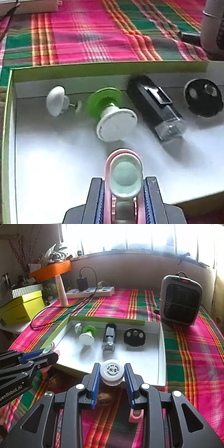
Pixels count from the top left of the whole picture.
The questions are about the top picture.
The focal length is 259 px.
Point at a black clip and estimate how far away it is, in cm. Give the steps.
Position in the image: (157, 107)
Opposite edges: (143, 116), (169, 98)
Size in pixels = √((169 − 143)² + (116 − 98)²) = 32 px
True size ≈ 2.9 cm
Depth = focal length × true size / size in pixels = 259 × 2.9 / 32 = 23.5 cm
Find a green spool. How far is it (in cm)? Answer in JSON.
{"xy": [108, 107], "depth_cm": 20.3}
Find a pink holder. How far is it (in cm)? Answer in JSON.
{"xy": [123, 199], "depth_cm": 10.5}
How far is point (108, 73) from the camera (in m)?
0.245
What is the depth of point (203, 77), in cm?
27.9
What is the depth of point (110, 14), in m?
0.413
